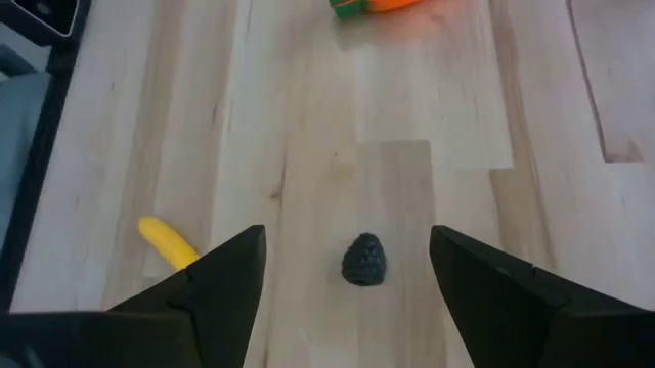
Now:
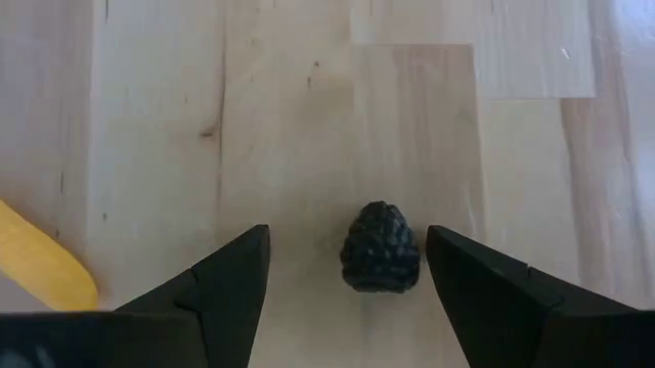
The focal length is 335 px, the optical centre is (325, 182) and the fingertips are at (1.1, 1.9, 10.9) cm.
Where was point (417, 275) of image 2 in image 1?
[384, 275]
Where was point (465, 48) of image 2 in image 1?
[424, 143]
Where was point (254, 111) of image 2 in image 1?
[300, 183]
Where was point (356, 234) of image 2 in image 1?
[349, 249]
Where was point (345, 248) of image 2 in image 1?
[342, 257]
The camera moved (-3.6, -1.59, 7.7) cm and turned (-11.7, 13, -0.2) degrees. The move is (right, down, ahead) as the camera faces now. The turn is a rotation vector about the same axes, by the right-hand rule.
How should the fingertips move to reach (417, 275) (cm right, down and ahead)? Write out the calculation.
In image 1: (384, 275)
Lens distortion: small
Without the rotation = (384, 275) rotated by (11.7, -13, 0.2) degrees = (306, 203)
Disparity in x = 306 - 417 = -111 px
Pixels from centre = 306 - 325 = -19 px
Depth = (focal length * move right - pixels from centre * move ahead) / disparity = (335 * (-3.6) - (-19) * 7.7) / (-111) = (-1206 - (-146.3)) / (-111) = -1059.7 / (-111) = 9.5 cm
Right of the camera = (x - centre x) * depth / focal length = (417 - 325) * 9.5 / 335 = 2.6 cm
Down from the camera = (y - centre y) * depth / focal length = (275 - 182) * 9.5 / 335 = 2.6 cm
Offset = (right, down, depth) - fingertips = (2.6, 2.6, 9.5) - (1.1, 1.9, 10.9) = (1.5, 0.7, -1.4) cm
Is that point where the fingertips would close? yes
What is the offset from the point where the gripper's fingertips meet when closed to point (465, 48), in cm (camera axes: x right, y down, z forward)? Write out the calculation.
In image 1: (424, 143)
Lens distortion: small
Without the rotation = (424, 143) rotated by (11.7, -13, 0.2) degrees = (348, 74)
Disparity in x = 348 - 465 = -117 px
Pixels from centre = 348 - 325 = 23 px
Depth = (focal length * move right - pixels from centre * move ahead) / disparity = (335 * (-3.6) - 23 * 7.7) / (-117) = (-1206 - 177.1) / (-117) = -1383.1 / (-117) = 11.8 cm
Right of the camera = (x - centre x) * depth / focal length = (465 - 325) * 11.8 / 335 = 4.9 cm
Down from the camera = (y - centre y) * depth / focal length = (48 - 182) * 11.8 / 335 = -4.7 cm
Offset = (right, down, depth) - fingertips = (4.9, -4.7, 11.8) - (1.1, 1.9, 10.9) = (3.8, -6.6, 0.9) cm
Is that point where the fingertips would close? no
